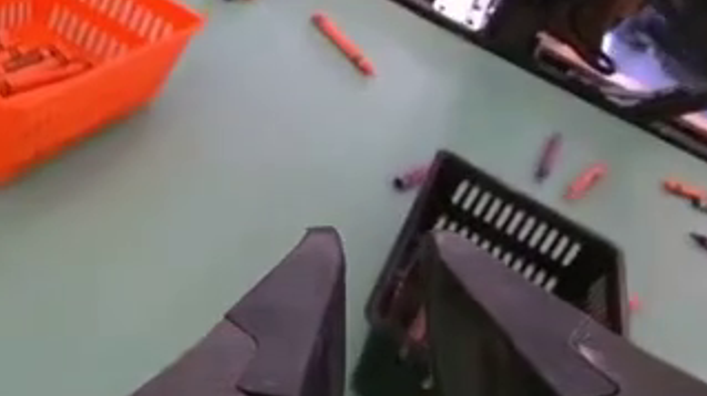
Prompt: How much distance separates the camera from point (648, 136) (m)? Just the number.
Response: 0.779

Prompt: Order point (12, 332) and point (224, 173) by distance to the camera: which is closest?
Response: point (12, 332)

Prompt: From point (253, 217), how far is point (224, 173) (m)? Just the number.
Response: 0.037

